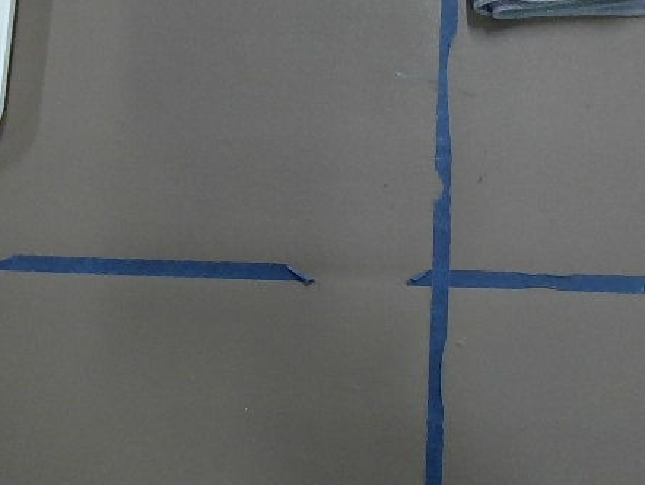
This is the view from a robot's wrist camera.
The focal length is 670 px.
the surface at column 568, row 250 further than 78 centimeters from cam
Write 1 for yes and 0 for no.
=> 0
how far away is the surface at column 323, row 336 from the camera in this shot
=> 39.7 centimeters
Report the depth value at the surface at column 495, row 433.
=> 38.7 centimeters
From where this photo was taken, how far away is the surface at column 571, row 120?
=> 38.4 centimeters
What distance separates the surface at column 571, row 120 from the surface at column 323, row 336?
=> 19.1 centimeters
